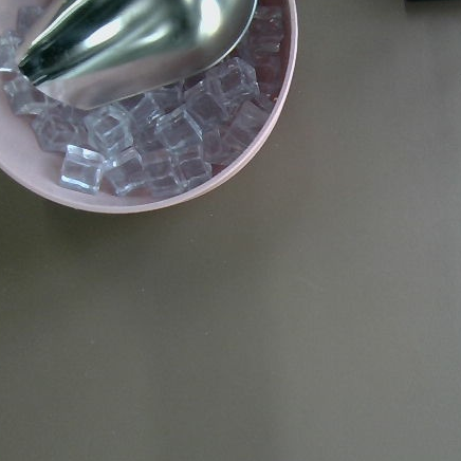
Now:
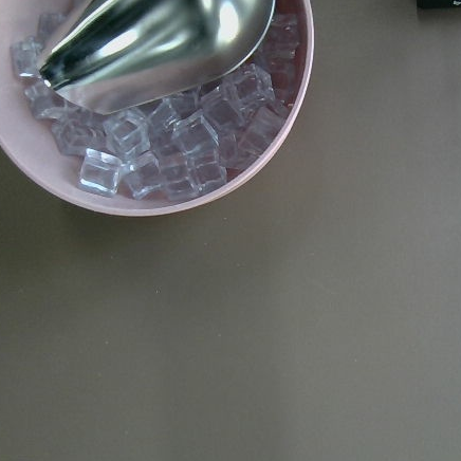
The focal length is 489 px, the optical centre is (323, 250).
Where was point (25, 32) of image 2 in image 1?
[4, 25]
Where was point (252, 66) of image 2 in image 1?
[235, 59]
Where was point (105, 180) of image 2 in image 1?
[87, 177]
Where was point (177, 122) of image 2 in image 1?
[160, 117]
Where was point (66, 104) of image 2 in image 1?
[46, 99]
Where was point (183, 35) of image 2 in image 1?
[164, 28]
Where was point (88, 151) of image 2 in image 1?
[69, 147]
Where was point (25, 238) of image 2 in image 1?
[8, 237]
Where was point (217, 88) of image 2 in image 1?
[200, 82]
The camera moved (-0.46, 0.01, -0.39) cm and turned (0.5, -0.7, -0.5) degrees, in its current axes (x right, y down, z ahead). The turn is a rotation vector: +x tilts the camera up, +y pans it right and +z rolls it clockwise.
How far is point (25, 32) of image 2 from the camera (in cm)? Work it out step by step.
Match in image 1: (4, 25)
Lens distortion: small
With the camera's turn undone = (4, 25) rotated by (-0.5, 0.7, 0.5) degrees = (16, 29)
Disparity in x = 16 − 25 = -9 px, too small to triangulate
Estimated depth ≈ 31.3 cm
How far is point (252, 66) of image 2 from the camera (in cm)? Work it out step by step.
Match in image 1: (235, 59)
Lens distortion: small
With the camera's turn undone = (235, 59) rotated by (-0.5, 0.7, 0.5) degrees = (243, 64)
Disparity in x = 243 − 252 = -9 px, too small to triangulate
Estimated depth ≈ 30.5 cm
